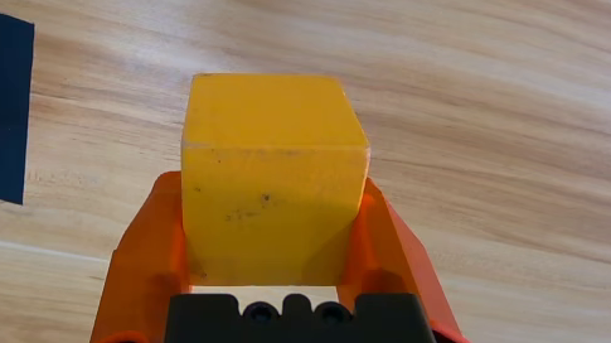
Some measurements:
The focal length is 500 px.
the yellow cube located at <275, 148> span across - 41 millimeters
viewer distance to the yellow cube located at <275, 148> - 106 millimeters
